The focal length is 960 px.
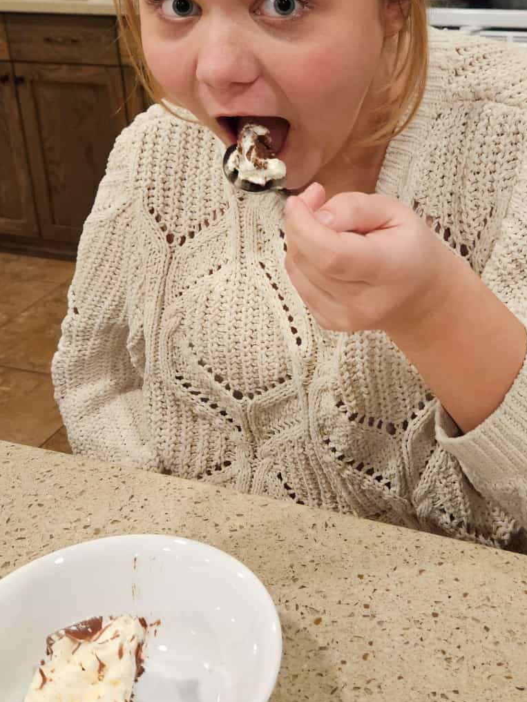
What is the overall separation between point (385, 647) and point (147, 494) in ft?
0.84

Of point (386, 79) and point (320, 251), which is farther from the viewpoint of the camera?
point (386, 79)

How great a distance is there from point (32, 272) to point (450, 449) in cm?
266

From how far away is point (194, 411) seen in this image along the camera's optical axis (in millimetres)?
1020

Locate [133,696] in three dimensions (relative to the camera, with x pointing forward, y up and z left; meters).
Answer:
(0.60, -0.20, 0.08)

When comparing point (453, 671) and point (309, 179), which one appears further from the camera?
point (309, 179)

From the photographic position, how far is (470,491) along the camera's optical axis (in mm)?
899

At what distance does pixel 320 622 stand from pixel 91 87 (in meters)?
2.47

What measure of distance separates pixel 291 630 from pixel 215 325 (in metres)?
0.38

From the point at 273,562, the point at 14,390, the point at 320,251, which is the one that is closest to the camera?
the point at 320,251

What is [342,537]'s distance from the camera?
74cm

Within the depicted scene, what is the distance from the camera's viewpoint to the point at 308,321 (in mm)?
937

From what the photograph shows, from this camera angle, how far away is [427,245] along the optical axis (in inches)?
24.8

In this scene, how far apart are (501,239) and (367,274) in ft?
0.95

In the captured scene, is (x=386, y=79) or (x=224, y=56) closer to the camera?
(x=224, y=56)

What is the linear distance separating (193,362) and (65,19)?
211 cm

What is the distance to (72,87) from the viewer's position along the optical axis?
2.90 meters

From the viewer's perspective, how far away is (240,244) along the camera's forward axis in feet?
3.21

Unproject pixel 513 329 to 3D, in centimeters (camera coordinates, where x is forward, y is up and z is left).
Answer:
(69, 2, -18)

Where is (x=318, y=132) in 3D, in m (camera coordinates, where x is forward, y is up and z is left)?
(0.73, 0.17, -0.04)

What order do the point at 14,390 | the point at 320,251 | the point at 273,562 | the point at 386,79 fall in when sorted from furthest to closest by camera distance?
the point at 14,390, the point at 386,79, the point at 273,562, the point at 320,251

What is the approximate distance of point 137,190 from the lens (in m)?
1.02

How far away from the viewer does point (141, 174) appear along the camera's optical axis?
1.02 metres
